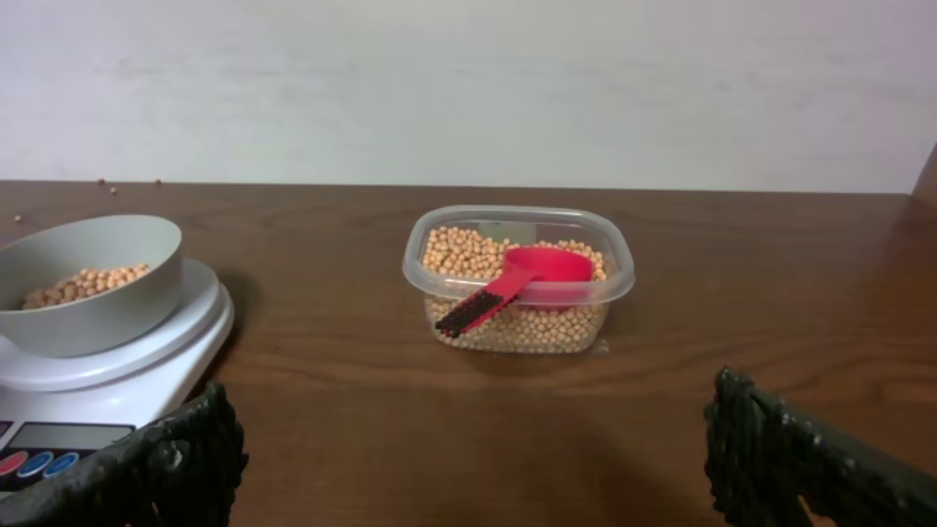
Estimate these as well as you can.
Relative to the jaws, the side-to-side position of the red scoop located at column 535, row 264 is 5 centimeters right.
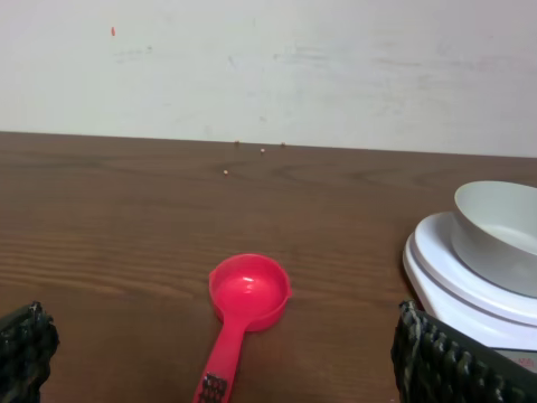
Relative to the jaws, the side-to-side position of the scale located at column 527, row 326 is 23 centimeters right.
